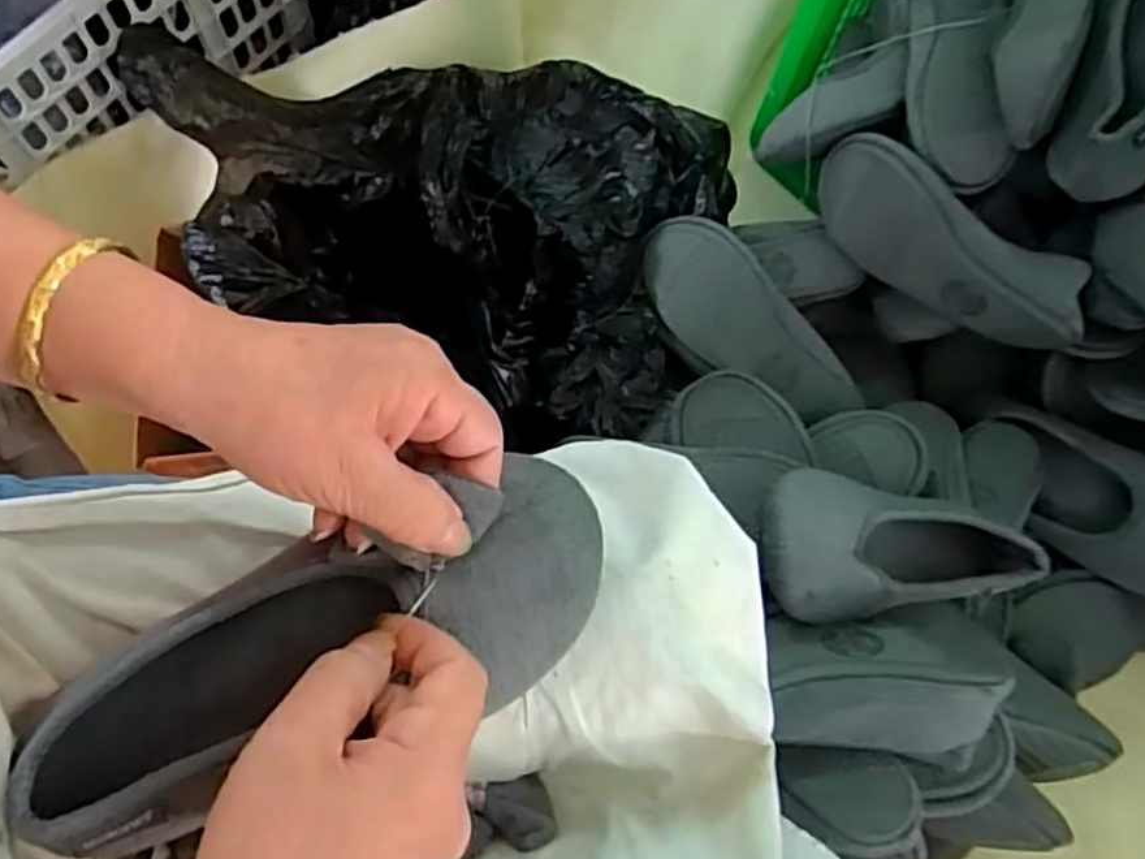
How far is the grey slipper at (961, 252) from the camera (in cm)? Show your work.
Edges: (821, 167), (1084, 334)
Real span across the view ~ 25.3 cm
Span in the image = sqrt((1084 - 821)**2 + (334 - 167)**2) = 312 px
Focal length ~ 850 px
Depth = focal length * real span / span in the image = 850 * 25.3 / 312 = 68.9 cm
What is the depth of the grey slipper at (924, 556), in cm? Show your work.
Edges: (767, 503), (1046, 574)
Real span across the view ~ 19.0 cm
Span in the image = sqrt((1046 - 767)**2 + (574 - 503)**2) = 288 px
Depth = focal length * real span / span in the image = 850 * 19.0 / 288 = 56.1 cm
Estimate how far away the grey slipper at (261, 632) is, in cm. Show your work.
Edges: (6, 808), (601, 531)
Real span across the view ~ 24.4 cm
Span in the image = sqrt((601 - 6)**2 + (808 - 531)**2) = 656 px
Depth = focal length * real span / span in the image = 850 * 24.4 / 656 = 31.6 cm
